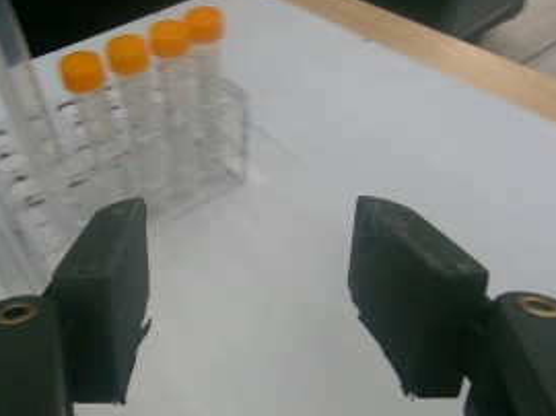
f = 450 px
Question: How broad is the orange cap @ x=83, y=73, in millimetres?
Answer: About 19 mm, judging by the image.

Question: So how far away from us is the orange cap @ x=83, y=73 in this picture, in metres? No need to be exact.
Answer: The camera is 0.21 m from the orange cap @ x=83, y=73.

